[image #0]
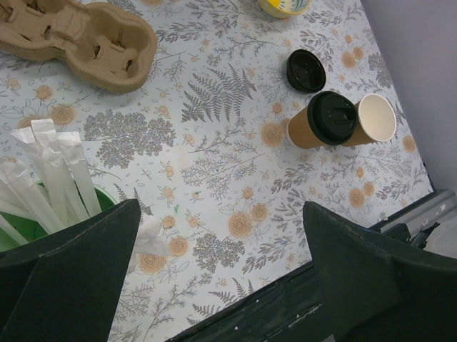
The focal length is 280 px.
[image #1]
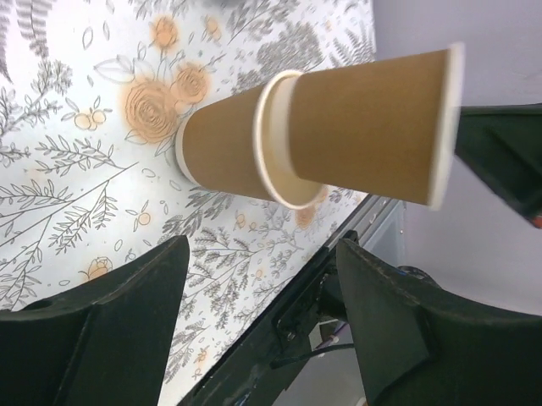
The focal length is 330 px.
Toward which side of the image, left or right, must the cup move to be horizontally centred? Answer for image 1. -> left
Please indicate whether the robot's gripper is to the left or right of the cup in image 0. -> left
